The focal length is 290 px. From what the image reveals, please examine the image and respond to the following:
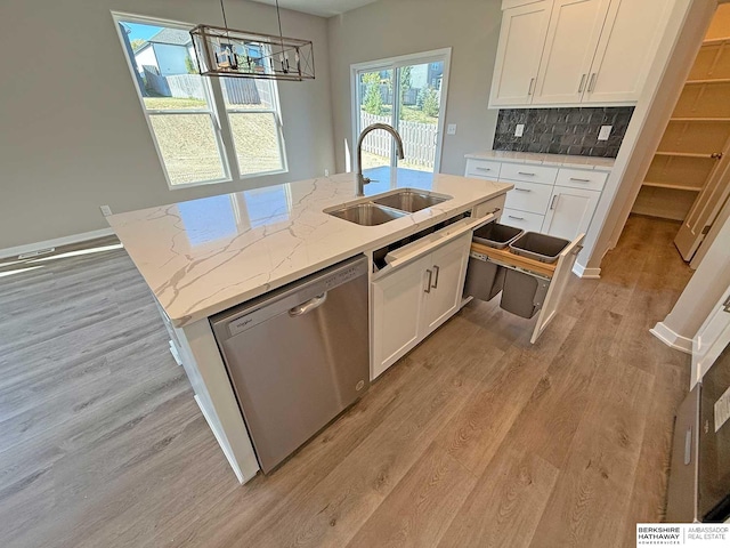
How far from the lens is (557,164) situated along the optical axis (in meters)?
2.56

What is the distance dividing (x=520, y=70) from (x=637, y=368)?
2.67m

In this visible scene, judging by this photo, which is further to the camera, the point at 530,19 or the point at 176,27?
the point at 176,27

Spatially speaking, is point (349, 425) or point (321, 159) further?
point (321, 159)

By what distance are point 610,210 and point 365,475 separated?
8.83ft

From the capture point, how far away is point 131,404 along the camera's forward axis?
1.56 metres

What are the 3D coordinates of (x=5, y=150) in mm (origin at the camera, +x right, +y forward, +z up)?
(-3492, 2840, 1201)

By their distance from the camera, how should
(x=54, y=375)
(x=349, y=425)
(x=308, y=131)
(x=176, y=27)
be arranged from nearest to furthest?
(x=349, y=425) < (x=54, y=375) < (x=176, y=27) < (x=308, y=131)

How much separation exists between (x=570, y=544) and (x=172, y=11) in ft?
17.7

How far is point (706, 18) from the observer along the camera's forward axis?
6.63ft

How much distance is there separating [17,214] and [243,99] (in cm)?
283

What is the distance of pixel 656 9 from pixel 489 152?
1.47 metres

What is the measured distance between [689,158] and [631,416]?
12.7 ft

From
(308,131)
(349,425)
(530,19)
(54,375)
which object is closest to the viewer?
(349,425)

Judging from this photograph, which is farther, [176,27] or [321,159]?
[321,159]

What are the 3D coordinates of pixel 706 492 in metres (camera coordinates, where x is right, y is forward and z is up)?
(1.02, 0.88, -0.65)

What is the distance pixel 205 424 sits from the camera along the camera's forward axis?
146cm

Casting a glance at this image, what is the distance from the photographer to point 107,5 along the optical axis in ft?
9.77

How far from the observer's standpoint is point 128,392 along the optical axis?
1630 mm

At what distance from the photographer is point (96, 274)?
280cm

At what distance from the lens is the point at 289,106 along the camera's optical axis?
4.53 meters

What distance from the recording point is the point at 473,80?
3340 millimetres

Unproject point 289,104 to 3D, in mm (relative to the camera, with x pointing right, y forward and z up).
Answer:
(-1171, 4516, 2614)
